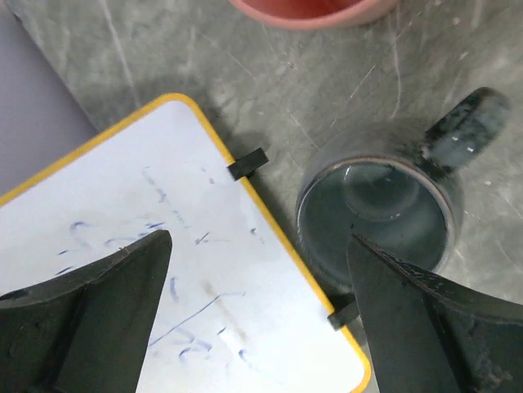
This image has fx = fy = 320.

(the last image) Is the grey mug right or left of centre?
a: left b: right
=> b
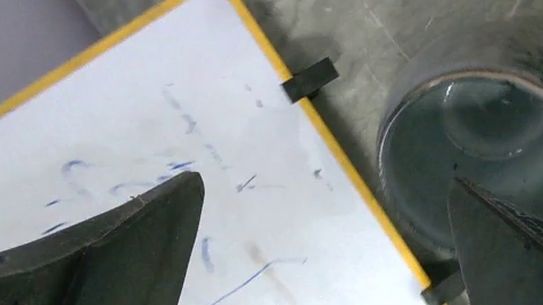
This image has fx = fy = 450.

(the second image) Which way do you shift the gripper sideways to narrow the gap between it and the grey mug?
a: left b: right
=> b
